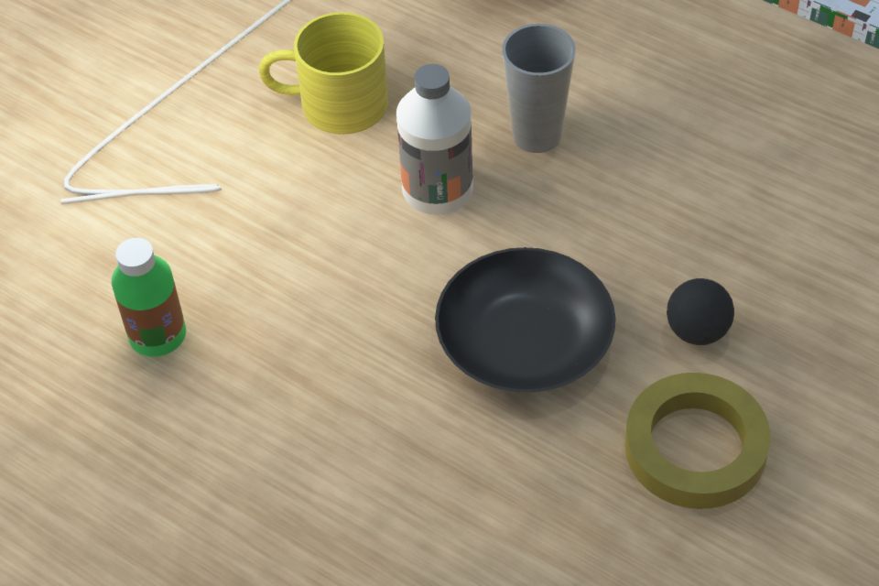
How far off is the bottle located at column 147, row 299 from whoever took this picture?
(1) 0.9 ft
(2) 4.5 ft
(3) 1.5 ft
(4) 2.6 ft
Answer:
(2) 4.5 ft
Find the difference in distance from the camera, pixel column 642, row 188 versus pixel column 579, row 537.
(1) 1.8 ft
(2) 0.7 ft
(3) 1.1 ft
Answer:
(2) 0.7 ft
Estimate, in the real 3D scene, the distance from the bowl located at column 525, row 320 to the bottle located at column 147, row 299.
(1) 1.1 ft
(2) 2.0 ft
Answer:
(1) 1.1 ft
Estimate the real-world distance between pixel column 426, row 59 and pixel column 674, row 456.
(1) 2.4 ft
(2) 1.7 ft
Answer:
(2) 1.7 ft
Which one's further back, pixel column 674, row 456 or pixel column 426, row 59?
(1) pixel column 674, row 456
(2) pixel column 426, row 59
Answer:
(2) pixel column 426, row 59
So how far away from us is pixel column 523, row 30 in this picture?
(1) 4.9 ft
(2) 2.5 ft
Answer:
(1) 4.9 ft
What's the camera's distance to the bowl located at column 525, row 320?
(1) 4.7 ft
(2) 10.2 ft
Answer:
(1) 4.7 ft
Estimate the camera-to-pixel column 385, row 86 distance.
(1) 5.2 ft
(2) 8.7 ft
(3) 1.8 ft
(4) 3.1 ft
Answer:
(1) 5.2 ft
